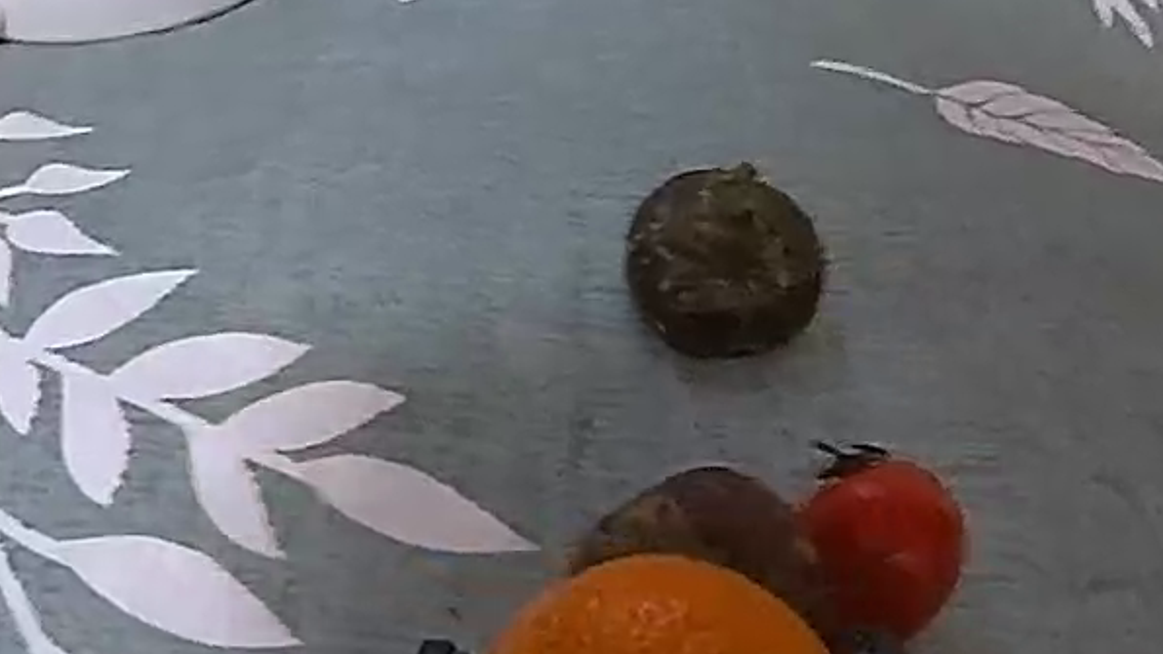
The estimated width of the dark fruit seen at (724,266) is 4.0 cm.
